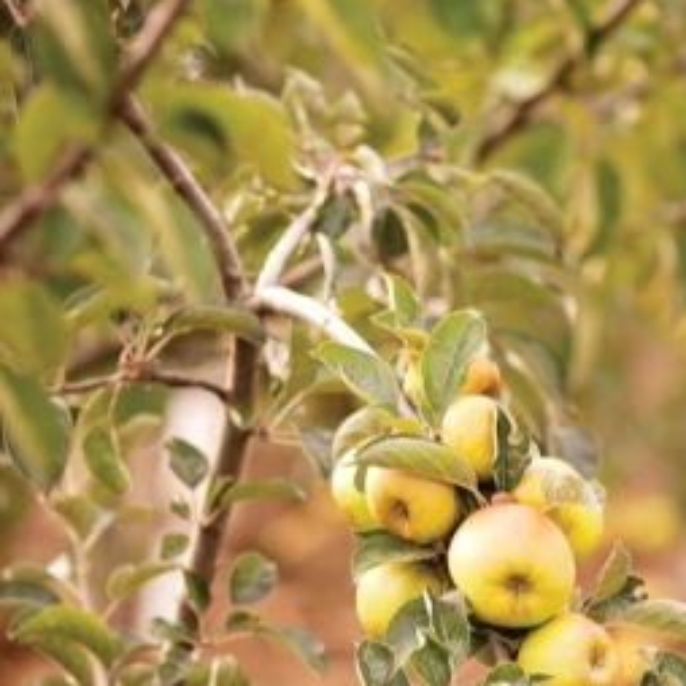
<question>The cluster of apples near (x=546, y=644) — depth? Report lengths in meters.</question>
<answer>That's 1.092 meters.</answer>
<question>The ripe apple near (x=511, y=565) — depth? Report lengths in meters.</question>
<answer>That's 1.061 meters.</answer>
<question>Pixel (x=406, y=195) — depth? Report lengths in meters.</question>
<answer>That's 1.309 meters.</answer>
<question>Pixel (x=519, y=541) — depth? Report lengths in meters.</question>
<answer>That's 1.061 meters.</answer>
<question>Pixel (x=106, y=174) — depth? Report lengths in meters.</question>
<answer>That's 0.965 meters.</answer>
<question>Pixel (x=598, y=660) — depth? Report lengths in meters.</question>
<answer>That's 1.088 meters.</answer>
